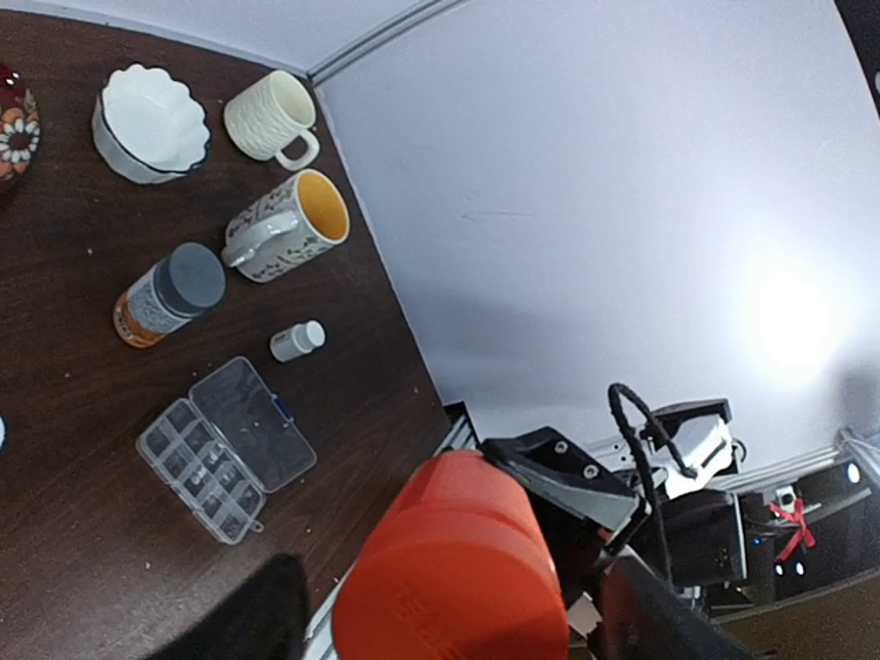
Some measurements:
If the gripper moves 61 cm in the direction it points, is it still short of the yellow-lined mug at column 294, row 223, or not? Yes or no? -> no
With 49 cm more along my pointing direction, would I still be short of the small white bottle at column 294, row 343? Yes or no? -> no
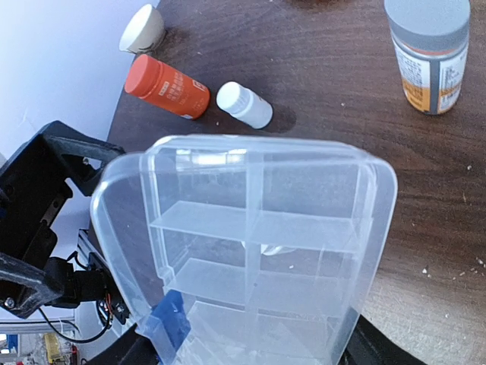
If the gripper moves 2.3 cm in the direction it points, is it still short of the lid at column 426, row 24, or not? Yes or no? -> yes
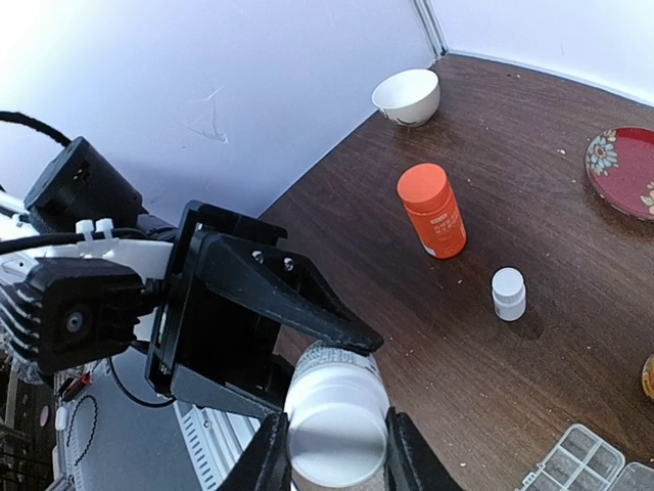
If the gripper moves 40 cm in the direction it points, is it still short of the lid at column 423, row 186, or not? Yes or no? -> no
